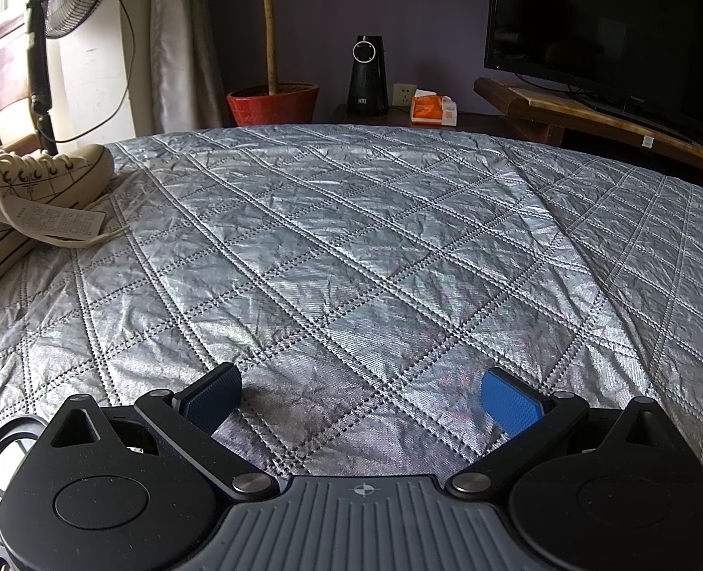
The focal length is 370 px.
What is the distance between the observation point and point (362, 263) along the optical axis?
228mm

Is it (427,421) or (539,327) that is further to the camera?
(539,327)

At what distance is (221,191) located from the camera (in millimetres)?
315

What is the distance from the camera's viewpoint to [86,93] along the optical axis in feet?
2.589

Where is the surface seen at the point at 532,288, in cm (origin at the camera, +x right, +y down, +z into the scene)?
(11.0, 0.2, 20.9)

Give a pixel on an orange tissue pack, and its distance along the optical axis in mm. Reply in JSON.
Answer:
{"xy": [431, 110], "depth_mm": 969}

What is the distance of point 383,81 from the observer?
1001 millimetres

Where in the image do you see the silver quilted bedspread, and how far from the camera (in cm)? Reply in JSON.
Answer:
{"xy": [364, 251], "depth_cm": 23.7}

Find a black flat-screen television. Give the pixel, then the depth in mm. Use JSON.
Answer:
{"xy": [613, 28], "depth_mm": 706}

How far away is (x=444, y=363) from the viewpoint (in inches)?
6.54

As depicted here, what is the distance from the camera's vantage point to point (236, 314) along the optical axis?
192 mm

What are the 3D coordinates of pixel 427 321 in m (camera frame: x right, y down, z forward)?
(0.039, 0.018, 0.188)

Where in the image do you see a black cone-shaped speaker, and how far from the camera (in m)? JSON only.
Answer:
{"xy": [367, 74], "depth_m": 0.974}

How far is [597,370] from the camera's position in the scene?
15.6 cm

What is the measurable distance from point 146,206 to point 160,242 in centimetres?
8.0

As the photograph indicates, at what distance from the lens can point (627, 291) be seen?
205mm

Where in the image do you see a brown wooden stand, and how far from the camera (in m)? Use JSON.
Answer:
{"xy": [588, 111], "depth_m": 0.786}

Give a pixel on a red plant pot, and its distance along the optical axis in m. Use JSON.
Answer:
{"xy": [272, 102], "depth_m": 0.855}

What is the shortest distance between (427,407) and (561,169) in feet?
1.207

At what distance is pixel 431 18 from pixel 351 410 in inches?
52.76

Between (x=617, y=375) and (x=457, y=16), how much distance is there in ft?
4.352

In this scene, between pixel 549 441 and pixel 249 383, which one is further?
pixel 249 383

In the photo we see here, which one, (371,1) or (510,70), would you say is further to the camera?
(371,1)
